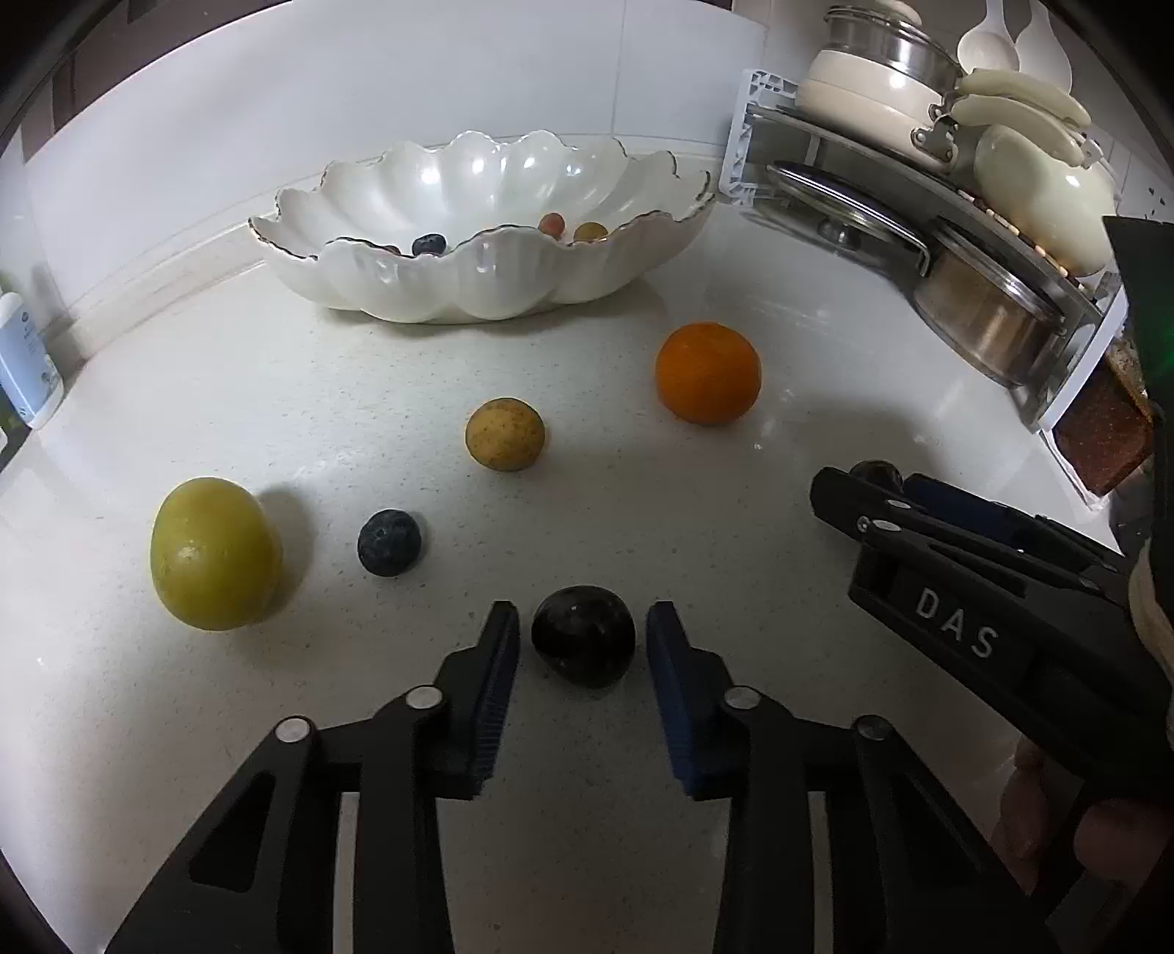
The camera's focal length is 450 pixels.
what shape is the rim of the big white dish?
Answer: wavy, like flower petals
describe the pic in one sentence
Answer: Two black grippers are over a white kitchen counter with several loose fruits, a white bowl at the back and a rack of cookware on the right.
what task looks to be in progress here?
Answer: Grippers seem to be picking up small fruits from the counter, probably to put them in the bowl.
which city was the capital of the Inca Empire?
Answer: Cusco, in what is now Peru, was the Inca capital.
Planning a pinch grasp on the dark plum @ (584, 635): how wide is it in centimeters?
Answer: 2.6
